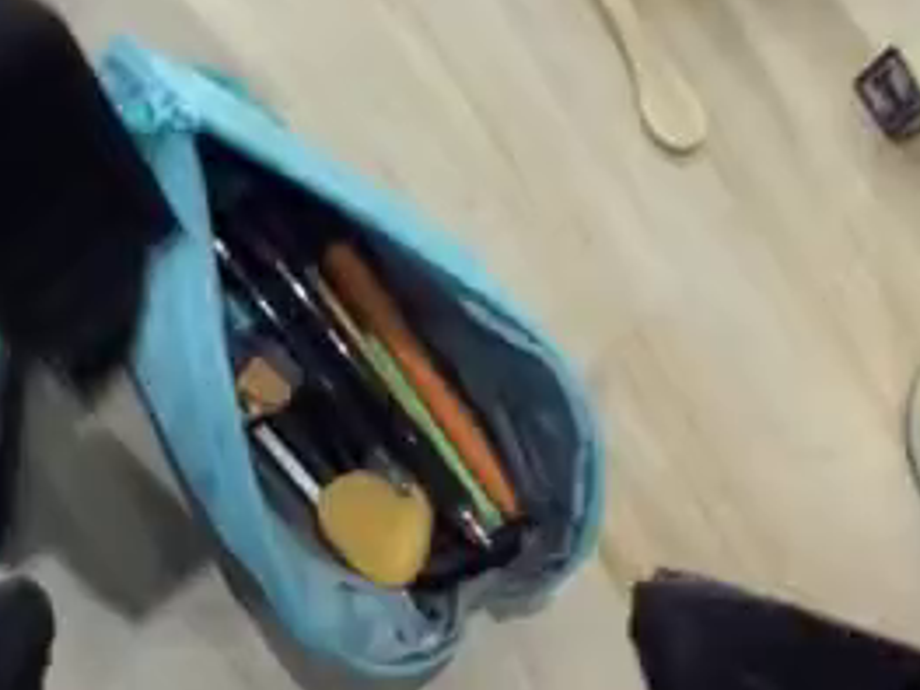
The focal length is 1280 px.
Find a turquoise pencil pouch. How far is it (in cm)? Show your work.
Pixel: (376, 628)
Edge pixels: (106, 56), (509, 611)
Apparent span = √((509 - 106)² + (611 - 56)²) = 686 px
Physical span ≈ 22.2 cm
Distance = focal length × physical span / apparent span = 1280 × 22.2 / 686 = 41.4 cm
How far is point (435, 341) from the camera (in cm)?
43.5
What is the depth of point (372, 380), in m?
0.432
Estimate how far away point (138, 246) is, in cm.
23.3
